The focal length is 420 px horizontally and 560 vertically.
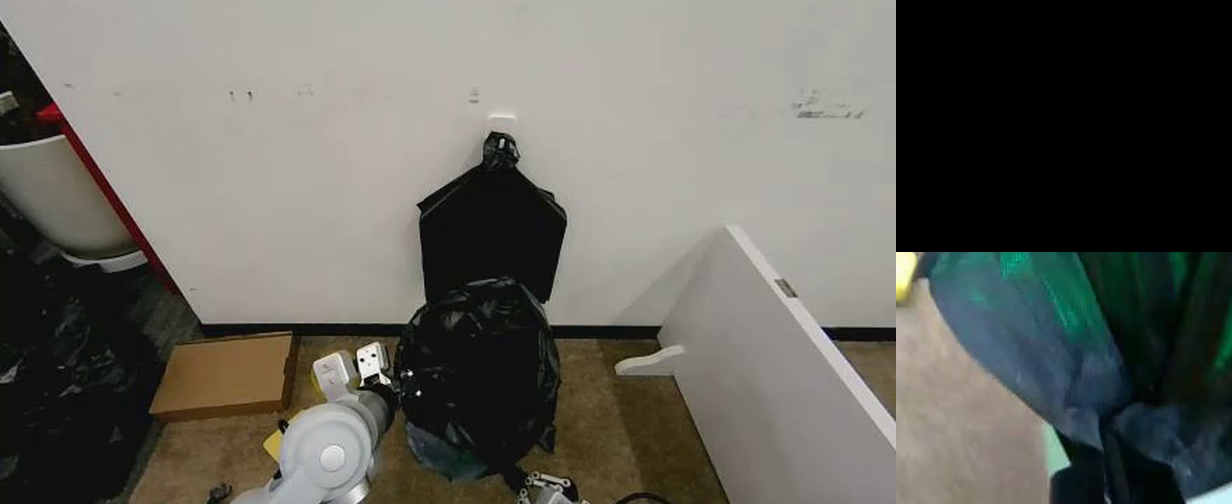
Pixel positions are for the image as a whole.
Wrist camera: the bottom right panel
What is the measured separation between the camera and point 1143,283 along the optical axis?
0.126 metres

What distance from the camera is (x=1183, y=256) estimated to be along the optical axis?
0.121 meters

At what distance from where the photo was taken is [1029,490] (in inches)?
19.03

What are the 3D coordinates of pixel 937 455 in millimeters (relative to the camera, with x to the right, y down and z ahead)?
(-139, 64, 456)

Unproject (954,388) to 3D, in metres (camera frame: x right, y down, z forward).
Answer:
(-0.137, 0.011, 0.526)

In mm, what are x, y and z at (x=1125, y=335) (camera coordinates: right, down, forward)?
(19, -9, 133)

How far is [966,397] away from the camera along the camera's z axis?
52.4 cm

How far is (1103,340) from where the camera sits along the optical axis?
13.6 cm

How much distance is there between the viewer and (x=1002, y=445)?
1.661 ft

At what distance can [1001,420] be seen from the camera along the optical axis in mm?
528

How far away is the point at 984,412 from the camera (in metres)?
0.524

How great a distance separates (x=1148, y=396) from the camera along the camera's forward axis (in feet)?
0.446
